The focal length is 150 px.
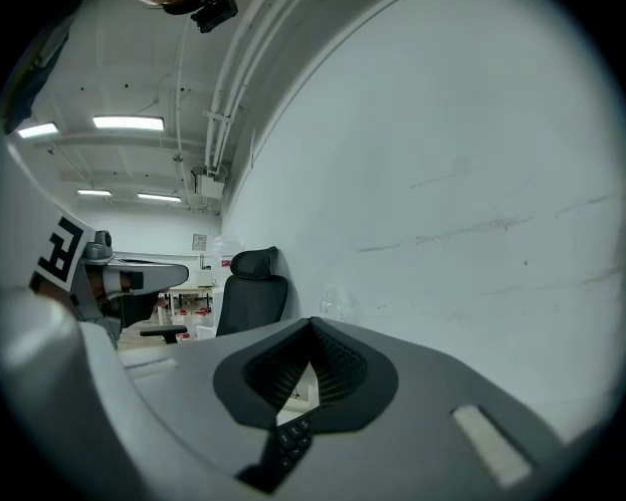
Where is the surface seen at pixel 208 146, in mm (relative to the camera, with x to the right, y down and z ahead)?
(-1473, -1471, 1626)

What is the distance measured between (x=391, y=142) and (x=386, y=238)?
9.17 inches

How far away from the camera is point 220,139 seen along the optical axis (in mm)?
1548

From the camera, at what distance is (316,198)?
517mm

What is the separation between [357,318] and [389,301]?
0.103 m

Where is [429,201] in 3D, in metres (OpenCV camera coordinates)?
(0.218, -0.091, 0.236)

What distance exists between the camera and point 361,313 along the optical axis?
35.1 cm

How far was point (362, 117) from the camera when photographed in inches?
13.77

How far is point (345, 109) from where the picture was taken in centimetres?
40.2

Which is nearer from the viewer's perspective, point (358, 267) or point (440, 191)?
point (440, 191)

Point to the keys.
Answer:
(286,439)

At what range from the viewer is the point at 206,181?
2.499m

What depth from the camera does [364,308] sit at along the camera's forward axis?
0.345m

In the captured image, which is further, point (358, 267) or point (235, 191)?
point (235, 191)

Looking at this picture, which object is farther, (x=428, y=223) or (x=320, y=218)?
(x=320, y=218)

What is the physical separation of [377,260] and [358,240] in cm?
7.2

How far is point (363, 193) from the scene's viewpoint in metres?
0.359

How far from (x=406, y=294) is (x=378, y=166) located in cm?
29.8
